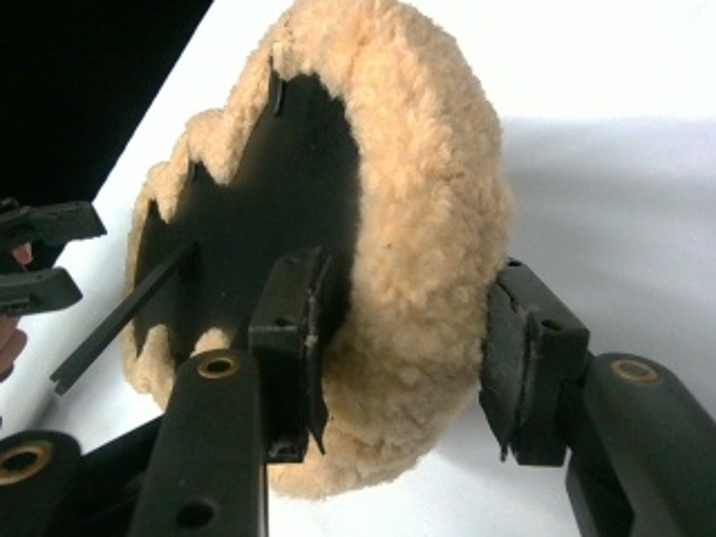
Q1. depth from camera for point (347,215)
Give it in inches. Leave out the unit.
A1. 4.1

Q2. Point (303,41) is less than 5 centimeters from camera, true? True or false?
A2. false

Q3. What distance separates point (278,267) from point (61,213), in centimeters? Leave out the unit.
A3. 26.3

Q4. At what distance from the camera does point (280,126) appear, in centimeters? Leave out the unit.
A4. 14.9

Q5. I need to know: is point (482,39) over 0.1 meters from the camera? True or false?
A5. true

